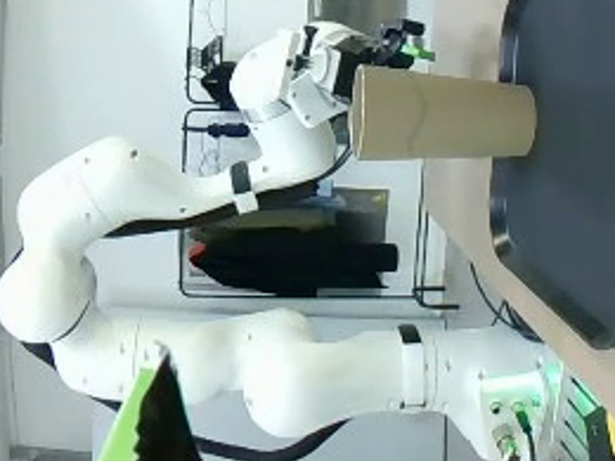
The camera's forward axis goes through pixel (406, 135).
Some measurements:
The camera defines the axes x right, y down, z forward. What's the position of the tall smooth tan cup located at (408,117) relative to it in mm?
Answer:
(1, -20, 724)
